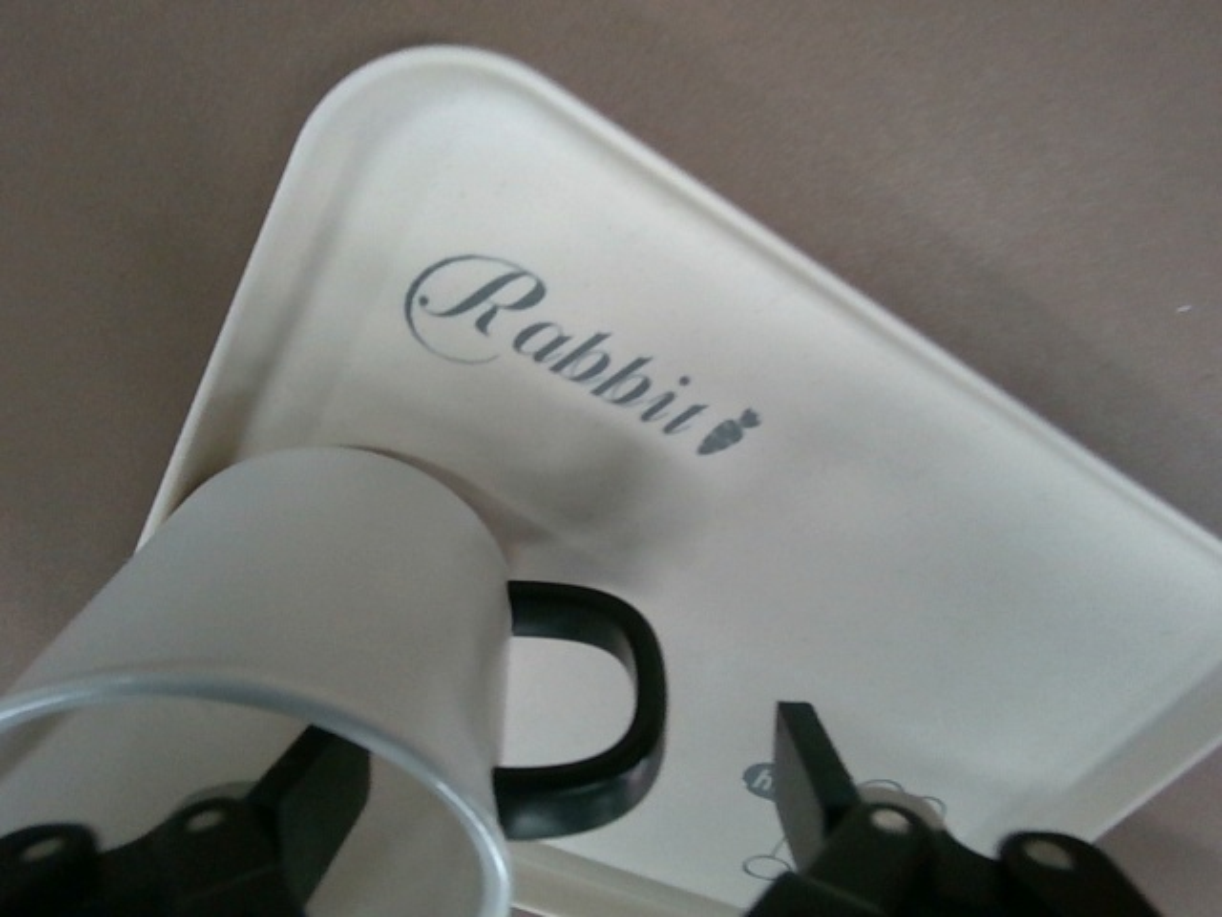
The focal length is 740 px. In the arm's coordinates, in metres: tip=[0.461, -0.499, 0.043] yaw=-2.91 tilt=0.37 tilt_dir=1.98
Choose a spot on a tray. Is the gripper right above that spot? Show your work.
Tray: pixel (489, 295)
Spot straight below the gripper: (567, 618)
Error right in the image ≈ -0.013 m
Error up in the image ≈ 0.090 m
Image right, in the arm's axes = (cos(yaw), sin(yaw)) = (cos(-2.91), sin(-2.91)) = (-0.973, -0.230)
Image up, in the arm's axes = (-sin(yaw), cos(yaw)) = (0.230, -0.973)
Move = error right × image right + error up × image up = -0.013 × (-0.973, -0.230) + 0.090 × (0.230, -0.973) = (0.033, -0.085) m
New position = tip + move = (0.461, -0.499) + (0.033, -0.085) = (0.494, -0.584) m
Distance to move = √(0.033² + (-0.085)²) = 0.091 m
Lined up (within 0.02 m)? 0.091 ≥ 0.02, so no
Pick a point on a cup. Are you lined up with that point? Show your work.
Cup: pixel (325, 591)
Spot straight below the gripper: (567, 618)
Error right in the image ≈ -0.038 m
Error up in the image ≈ 0.056 m
Image right, in the arm's axes = (cos(yaw), sin(yaw)) = (cos(-2.91), sin(-2.91)) = (-0.973, -0.230)
Image up, in the arm's axes = (-sin(yaw), cos(yaw)) = (0.230, -0.973)
Move = error right × image right + error up × image up = -0.038 × (-0.973, -0.230) + 0.056 × (0.230, -0.973) = (0.050, -0.046) m
New position = tip + move = (0.461, -0.499) + (0.050, -0.046) = (0.511, -0.545) m
Distance to move = √(0.050² + (-0.046)²) = 0.068 m
Lined up (within 0.02 m)? 0.068 ≥ 0.02, so no
